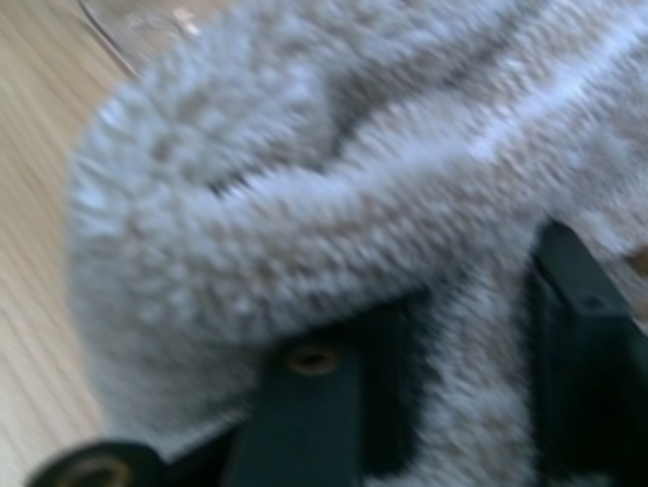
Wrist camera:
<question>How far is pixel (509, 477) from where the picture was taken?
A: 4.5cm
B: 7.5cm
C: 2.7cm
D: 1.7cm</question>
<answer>B: 7.5cm</answer>
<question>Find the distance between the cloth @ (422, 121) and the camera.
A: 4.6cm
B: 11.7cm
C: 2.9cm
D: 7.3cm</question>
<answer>D: 7.3cm</answer>
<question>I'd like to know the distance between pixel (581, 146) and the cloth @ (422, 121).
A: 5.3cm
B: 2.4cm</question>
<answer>B: 2.4cm</answer>
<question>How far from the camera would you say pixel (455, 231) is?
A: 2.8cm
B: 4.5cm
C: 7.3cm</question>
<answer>C: 7.3cm</answer>
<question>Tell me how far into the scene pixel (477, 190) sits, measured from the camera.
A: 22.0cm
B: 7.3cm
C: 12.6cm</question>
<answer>B: 7.3cm</answer>
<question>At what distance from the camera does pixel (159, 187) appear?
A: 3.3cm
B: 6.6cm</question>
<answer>B: 6.6cm</answer>
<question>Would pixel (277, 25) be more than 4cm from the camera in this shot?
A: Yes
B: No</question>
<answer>A: Yes</answer>
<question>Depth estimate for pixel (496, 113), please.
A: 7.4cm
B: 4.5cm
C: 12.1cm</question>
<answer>A: 7.4cm</answer>
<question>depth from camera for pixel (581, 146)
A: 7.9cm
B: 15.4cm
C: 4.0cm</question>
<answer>A: 7.9cm</answer>
